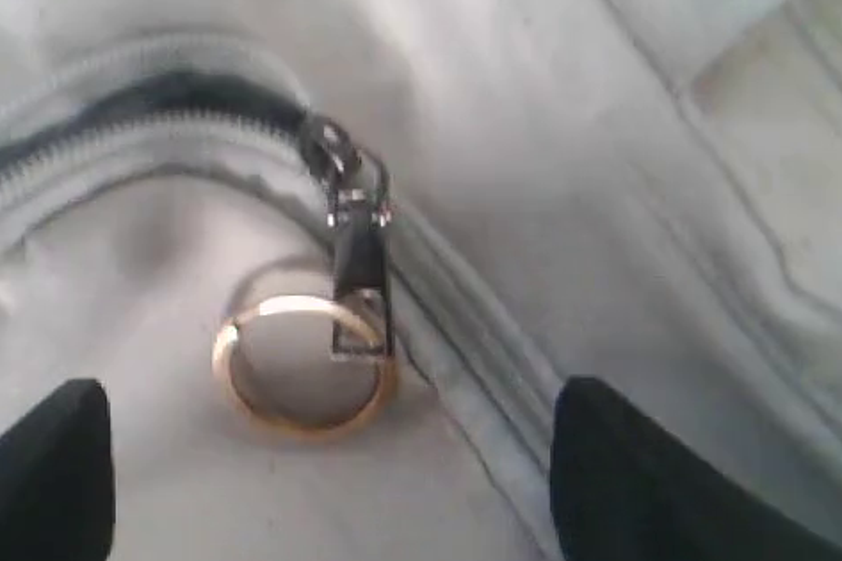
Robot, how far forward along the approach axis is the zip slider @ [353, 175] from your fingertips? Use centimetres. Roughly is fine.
Around 4 centimeters
